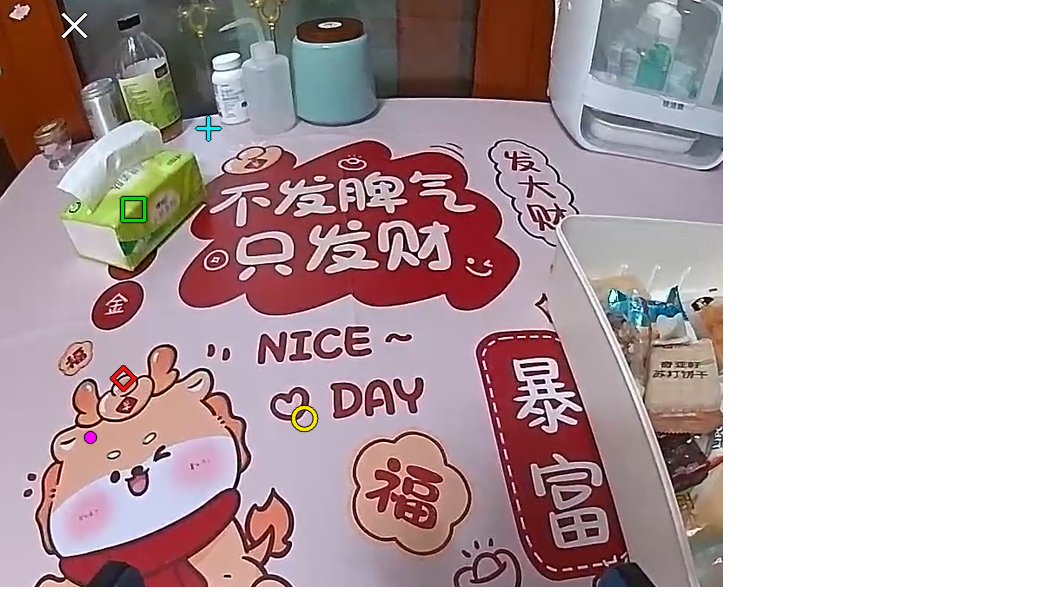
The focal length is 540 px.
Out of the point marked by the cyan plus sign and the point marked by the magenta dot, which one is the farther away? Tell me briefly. The point marked by the cyan plus sign lies farther out.
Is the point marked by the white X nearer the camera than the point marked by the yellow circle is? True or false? false
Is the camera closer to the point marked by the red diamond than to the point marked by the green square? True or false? true
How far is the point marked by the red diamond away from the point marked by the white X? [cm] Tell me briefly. Looks like 59.2 cm.
